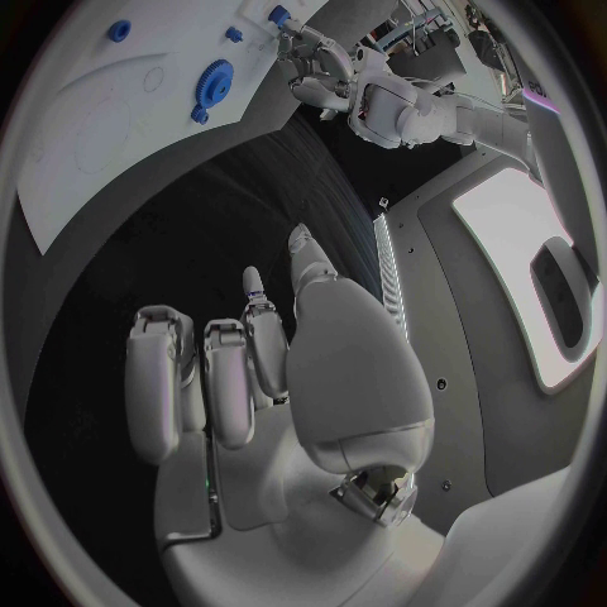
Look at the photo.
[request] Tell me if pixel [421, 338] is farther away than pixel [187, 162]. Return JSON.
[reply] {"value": true}
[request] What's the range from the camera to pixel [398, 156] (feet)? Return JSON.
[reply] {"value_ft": 6.4}
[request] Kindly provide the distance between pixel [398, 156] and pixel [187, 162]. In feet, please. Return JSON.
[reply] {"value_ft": 9.4}
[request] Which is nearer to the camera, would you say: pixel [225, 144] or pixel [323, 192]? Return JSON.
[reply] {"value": "pixel [225, 144]"}
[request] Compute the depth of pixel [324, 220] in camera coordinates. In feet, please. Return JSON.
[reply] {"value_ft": 4.1}
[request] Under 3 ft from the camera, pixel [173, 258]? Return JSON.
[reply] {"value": true}
